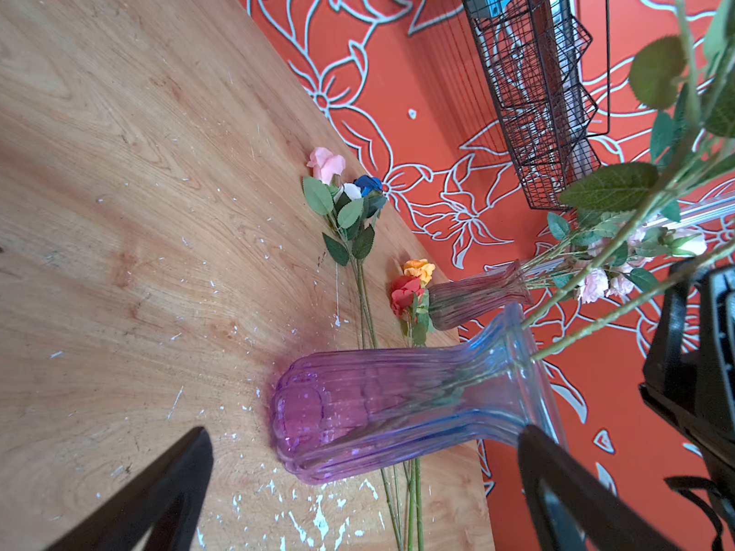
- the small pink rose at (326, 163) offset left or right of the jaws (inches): 1.8 left
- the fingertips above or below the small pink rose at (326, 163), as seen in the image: below
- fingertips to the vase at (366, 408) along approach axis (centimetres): 10.6
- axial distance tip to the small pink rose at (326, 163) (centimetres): 39.7
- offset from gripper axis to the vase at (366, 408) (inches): 0.2 right, 4.4 down
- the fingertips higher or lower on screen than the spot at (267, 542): higher
